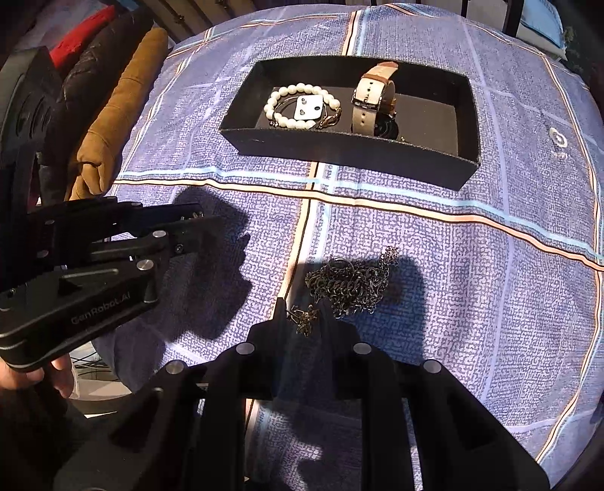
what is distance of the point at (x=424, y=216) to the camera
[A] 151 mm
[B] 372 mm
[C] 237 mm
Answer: A
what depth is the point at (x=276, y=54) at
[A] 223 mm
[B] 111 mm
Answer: A
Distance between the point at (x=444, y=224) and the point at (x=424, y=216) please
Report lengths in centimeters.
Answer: 1.7 cm
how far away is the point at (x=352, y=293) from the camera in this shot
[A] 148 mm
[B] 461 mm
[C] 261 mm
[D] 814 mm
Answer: A
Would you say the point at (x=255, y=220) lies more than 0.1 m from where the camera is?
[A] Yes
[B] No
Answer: A
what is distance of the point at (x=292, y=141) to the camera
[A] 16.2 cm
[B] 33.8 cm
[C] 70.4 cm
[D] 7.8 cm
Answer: A
